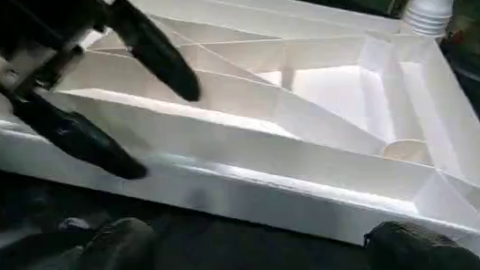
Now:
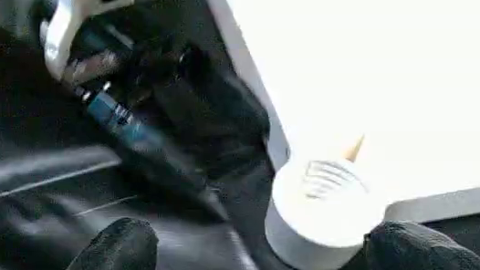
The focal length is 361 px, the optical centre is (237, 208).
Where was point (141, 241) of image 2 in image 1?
on the gripper
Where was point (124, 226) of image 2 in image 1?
on the gripper
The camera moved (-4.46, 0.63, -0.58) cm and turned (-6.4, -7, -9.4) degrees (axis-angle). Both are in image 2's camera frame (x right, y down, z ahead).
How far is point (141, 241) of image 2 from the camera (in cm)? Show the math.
In image 1: it moves with the camera, so can't triangulate
Depth: about 8.9 cm
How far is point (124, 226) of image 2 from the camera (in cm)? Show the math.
In image 1: it moves with the camera, so can't triangulate
Depth: about 9.0 cm
